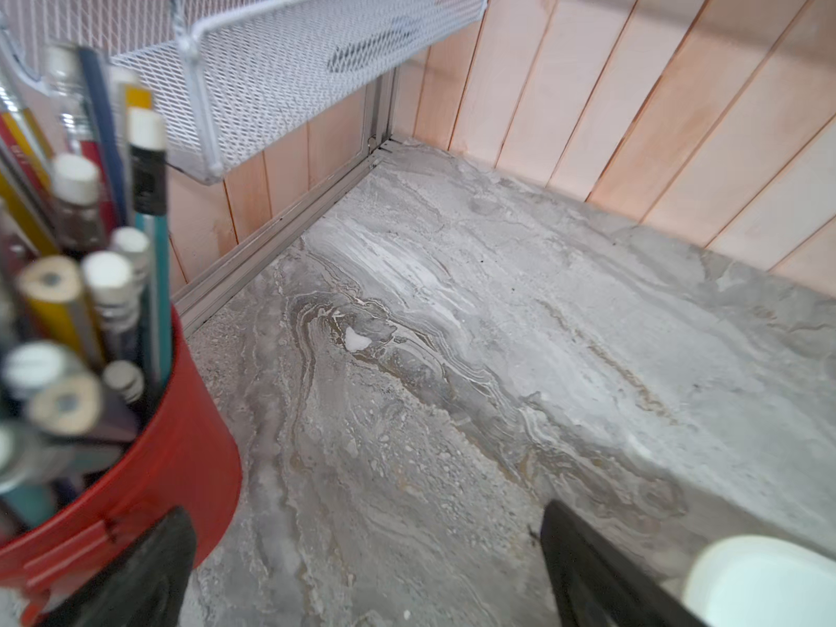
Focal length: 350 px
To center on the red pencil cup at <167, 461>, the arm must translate left.
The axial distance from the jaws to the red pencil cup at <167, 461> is 17mm.
